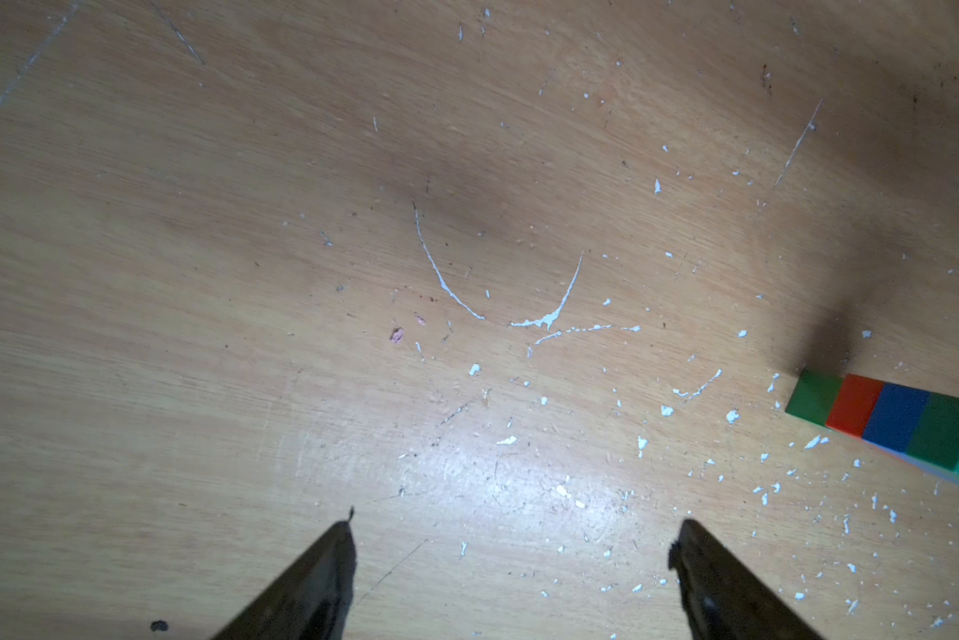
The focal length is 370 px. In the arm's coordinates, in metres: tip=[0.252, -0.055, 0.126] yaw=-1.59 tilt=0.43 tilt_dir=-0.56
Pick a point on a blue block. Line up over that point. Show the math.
Blue block: at (899, 415)
Spot straight below the gripper: (455, 398)
Gap right in the picture ≈ 0.218 m
Gap up in the picture ≈ -0.003 m
Picture right, in the arm's axes = (cos(yaw), sin(yaw)) = (cos(-1.59), sin(-1.59)) = (-0.019, -1.000)
Picture up, in the arm's axes = (-sin(yaw), cos(yaw)) = (1.000, -0.019)
Move = gap right · picture right + gap up · picture up = 0.218 · (-0.019, -1.000) + (-0.003) · (1.000, -0.019) = (-0.007, -0.218) m
New position = tip + move = (0.252, -0.055) + (-0.007, -0.218) = (0.245, -0.273) m
Length of the move = √((-0.007)² + (-0.218)²) = 0.218 m
Lined up already (within 0.02 m)? 0.218 ≥ 0.02, so no
